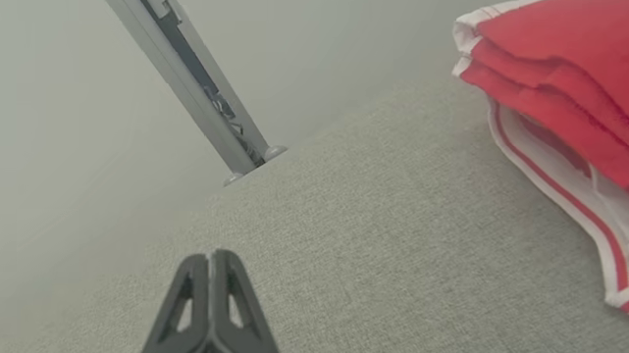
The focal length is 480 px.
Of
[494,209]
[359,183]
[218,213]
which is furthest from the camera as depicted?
[218,213]

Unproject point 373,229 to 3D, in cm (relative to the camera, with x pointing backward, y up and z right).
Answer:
(-29.7, -3.2, 3.3)

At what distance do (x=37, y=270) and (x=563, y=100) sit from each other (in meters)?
0.801

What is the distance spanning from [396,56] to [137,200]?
0.445 m

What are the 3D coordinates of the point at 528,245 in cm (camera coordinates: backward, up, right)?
(-24.2, -3.2, 9.5)

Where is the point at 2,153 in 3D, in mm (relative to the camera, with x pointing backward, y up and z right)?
(-658, 40, -465)

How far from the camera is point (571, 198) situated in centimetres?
24.3

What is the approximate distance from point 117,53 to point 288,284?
1.640 feet

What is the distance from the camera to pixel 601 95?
212 millimetres

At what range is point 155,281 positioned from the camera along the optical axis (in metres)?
0.366

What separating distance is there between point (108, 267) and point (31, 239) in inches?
15.41

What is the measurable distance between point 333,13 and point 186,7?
19.8 centimetres

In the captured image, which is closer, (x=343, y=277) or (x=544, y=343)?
(x=544, y=343)

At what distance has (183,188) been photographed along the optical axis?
2.486 ft

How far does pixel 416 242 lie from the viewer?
273 mm

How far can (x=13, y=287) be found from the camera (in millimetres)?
758

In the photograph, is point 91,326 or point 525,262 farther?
point 91,326

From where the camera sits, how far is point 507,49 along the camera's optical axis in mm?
254

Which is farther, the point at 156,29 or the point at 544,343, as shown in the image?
the point at 156,29

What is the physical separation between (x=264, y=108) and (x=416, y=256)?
517 mm

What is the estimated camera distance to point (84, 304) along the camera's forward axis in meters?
0.392

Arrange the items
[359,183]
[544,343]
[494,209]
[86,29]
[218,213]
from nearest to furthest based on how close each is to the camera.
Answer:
[544,343]
[494,209]
[359,183]
[218,213]
[86,29]

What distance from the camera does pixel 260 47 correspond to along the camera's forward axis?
70.2cm
